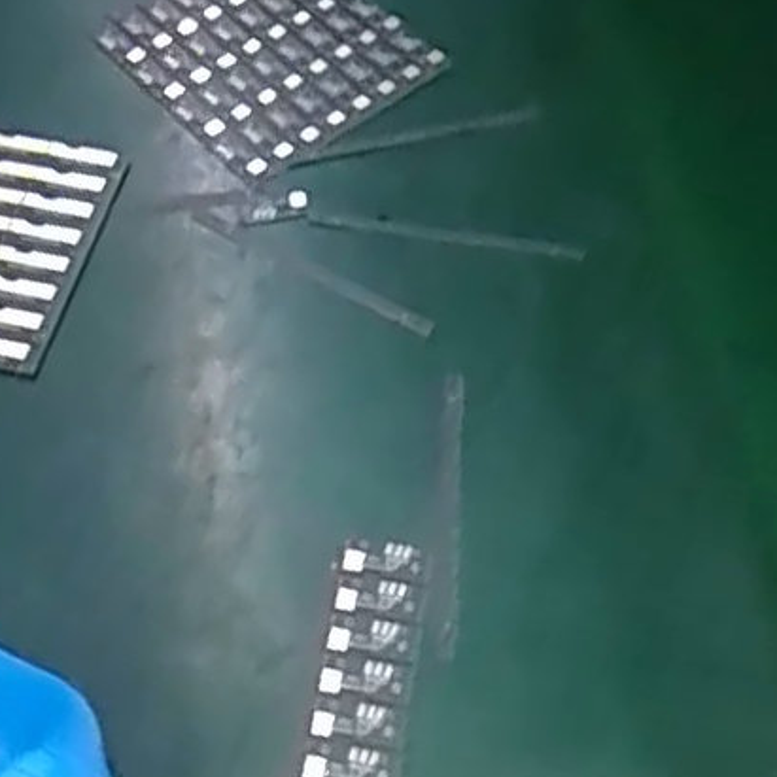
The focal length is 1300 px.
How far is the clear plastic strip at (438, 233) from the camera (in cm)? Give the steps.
Opposite edges: (300, 217), (586, 253)
Actual size ≈ 10.0 cm
Size in the image = √((586 - 300)² + (253 - 217)²) = 288 px
Depth = focal length · actual size / size in the image = 1300 · 10.0 / 288 = 45.1 cm
